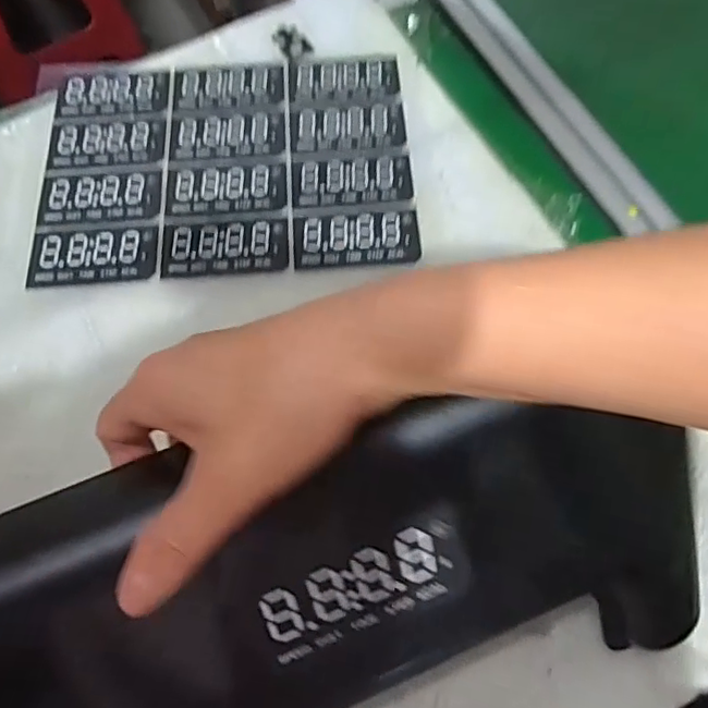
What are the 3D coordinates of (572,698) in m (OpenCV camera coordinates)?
(0.119, 0.188, 0.346)

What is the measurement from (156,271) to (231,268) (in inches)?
2.14

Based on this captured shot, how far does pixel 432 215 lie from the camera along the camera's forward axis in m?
0.471

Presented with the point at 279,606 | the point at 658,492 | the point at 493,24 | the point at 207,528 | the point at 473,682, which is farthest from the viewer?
the point at 493,24

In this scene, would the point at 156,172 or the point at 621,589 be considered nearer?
the point at 621,589

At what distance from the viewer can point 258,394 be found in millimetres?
199

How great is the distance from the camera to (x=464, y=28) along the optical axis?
1.832ft

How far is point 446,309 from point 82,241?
36.3 cm

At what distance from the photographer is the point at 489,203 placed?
47.5 centimetres

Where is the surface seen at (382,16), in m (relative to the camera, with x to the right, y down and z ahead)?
(0.025, -0.294, 0.554)

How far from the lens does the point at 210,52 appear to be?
54.7cm

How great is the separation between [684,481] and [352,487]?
16.7cm

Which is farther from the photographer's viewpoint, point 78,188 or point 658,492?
point 78,188

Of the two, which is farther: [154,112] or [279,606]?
[154,112]

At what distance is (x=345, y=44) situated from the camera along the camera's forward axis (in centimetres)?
54.5

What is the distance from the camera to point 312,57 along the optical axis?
21.28 inches

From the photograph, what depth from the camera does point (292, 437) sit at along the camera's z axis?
20.1cm

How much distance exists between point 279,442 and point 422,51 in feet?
1.509

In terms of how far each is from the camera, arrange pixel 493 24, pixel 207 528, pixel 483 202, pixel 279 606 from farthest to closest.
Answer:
pixel 493 24 > pixel 483 202 > pixel 279 606 > pixel 207 528

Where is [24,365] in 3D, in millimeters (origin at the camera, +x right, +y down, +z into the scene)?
(-223, 8, 429)

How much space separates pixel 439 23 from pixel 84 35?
1115 mm

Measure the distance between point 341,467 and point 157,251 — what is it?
22.2cm

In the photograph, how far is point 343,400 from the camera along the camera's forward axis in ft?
0.652
